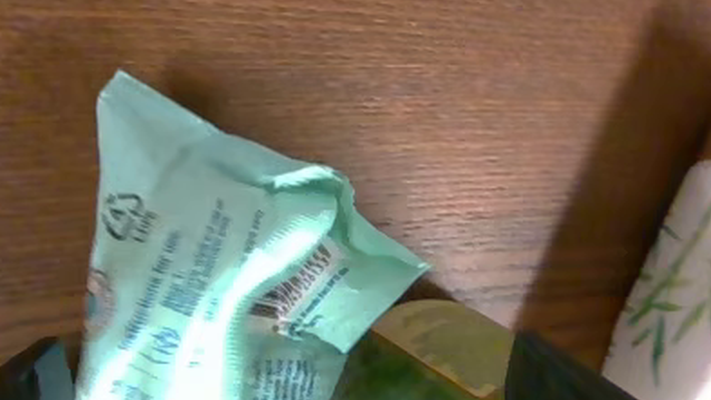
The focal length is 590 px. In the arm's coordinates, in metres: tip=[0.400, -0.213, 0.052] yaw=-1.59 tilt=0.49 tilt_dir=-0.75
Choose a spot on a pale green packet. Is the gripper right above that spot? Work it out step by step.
Pale green packet: pixel (248, 276)
Going straight down, the gripper lands at: (248, 316)
Offset right in the image ≈ -0.001 m
Offset up in the image ≈ 0.009 m
Image right, in the arm's axes = (cos(yaw), sin(yaw)) = (cos(-1.59), sin(-1.59)) = (-0.019, -1.000)
Image up, in the arm's axes = (-sin(yaw), cos(yaw)) = (1.000, -0.019)
Move = offset right * image right + offset up * image up = -0.001 * (-0.019, -1.000) + 0.009 * (1.000, -0.019) = (0.009, 0.001) m
Goal = tip + move = (0.400, -0.213) + (0.009, 0.001) = (0.409, -0.212) m
Length of the move = sqrt(0.009^2 + 0.001^2) = 0.009 m
Lined up (within 0.02 m)? 0.009 < 0.02, so yes
